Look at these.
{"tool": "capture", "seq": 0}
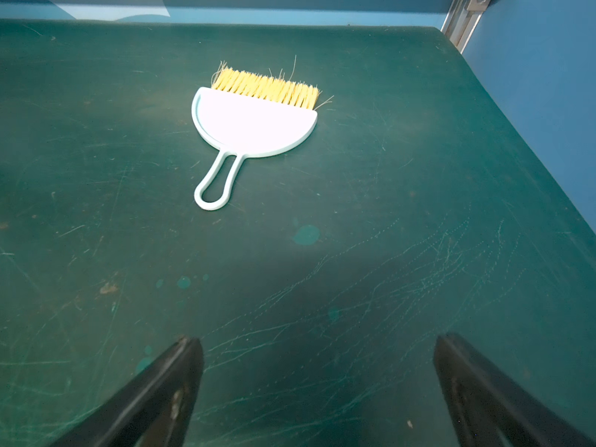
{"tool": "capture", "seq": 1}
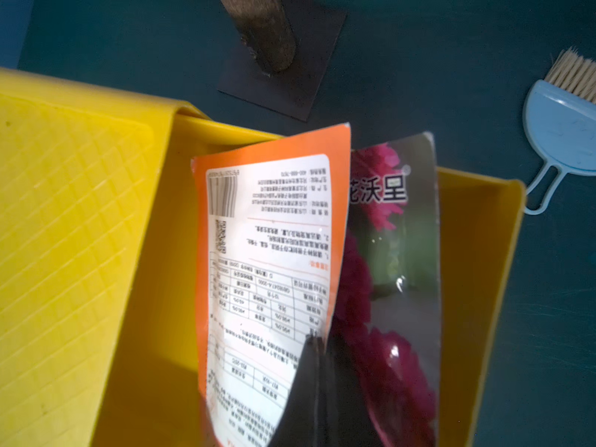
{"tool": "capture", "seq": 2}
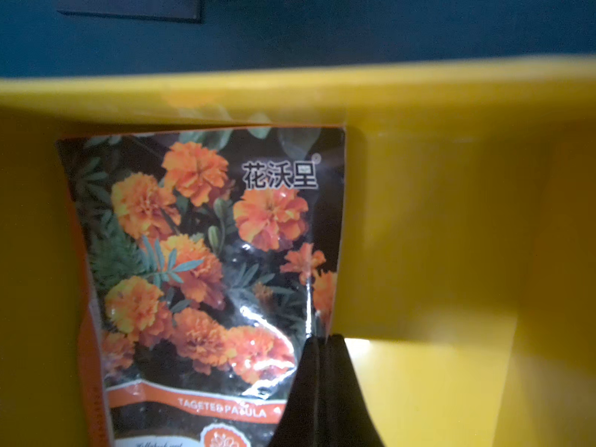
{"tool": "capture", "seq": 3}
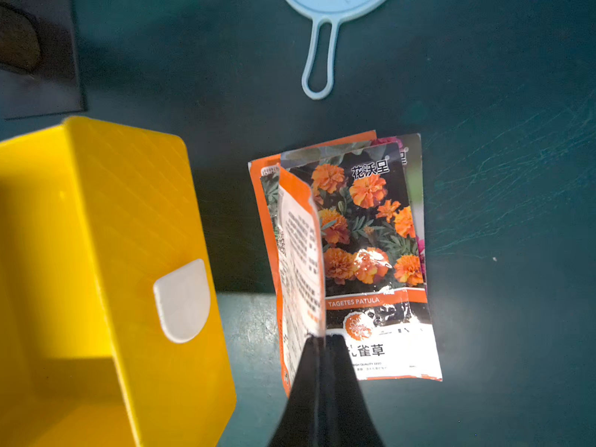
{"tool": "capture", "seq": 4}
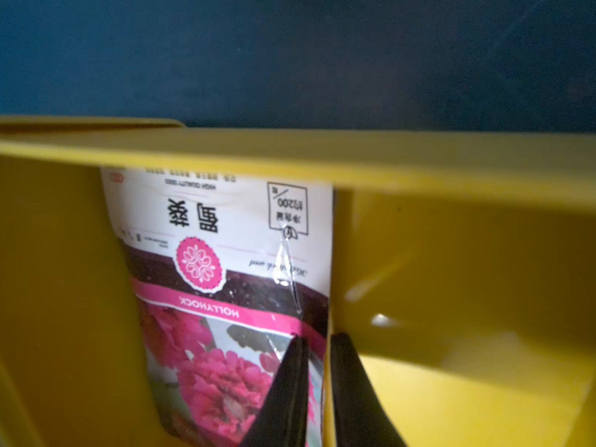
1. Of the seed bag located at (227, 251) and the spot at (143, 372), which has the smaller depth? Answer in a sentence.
I'd say the seed bag located at (227, 251).
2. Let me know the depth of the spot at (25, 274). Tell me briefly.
Around 8.2 cm.
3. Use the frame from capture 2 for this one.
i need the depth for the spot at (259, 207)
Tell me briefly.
Roughly 10.5 cm from the viewpoint.
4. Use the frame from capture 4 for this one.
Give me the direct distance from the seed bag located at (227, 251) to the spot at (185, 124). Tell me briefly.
Just about 5.8 cm.
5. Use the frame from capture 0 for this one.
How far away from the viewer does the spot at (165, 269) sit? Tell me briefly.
Close to 17.7 cm.
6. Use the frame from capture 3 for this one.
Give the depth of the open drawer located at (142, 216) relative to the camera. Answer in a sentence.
I'd estimate 13.2 cm.
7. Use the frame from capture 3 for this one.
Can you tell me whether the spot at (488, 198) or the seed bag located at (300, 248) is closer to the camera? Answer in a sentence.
The seed bag located at (300, 248) is the nearer one.
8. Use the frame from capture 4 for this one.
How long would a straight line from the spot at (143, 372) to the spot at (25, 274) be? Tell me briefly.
Somewhere around 7.5 cm.
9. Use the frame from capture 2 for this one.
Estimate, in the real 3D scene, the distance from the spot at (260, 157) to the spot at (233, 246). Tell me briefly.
Around 3.8 cm.
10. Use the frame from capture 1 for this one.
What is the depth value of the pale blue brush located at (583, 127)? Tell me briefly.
Close to 23.7 cm.
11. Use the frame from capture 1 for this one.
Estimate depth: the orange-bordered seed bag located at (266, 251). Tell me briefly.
Roughly 11.1 cm.
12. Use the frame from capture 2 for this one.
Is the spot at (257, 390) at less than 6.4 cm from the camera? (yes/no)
no
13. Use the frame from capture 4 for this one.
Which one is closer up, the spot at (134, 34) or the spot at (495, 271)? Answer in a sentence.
That would be the spot at (495, 271).
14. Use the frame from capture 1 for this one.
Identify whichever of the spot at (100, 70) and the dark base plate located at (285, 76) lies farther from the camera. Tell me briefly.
The spot at (100, 70), by depth.
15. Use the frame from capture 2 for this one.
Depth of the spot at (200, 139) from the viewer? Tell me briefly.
Somewhere near 10.1 cm.
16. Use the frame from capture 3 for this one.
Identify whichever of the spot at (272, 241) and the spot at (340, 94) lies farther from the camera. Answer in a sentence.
It's the spot at (272, 241).
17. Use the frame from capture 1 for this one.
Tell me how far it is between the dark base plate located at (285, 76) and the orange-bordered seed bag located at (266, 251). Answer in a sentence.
That's roughly 29.8 cm.
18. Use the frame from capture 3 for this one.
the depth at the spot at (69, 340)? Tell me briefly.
Around 22.0 cm.
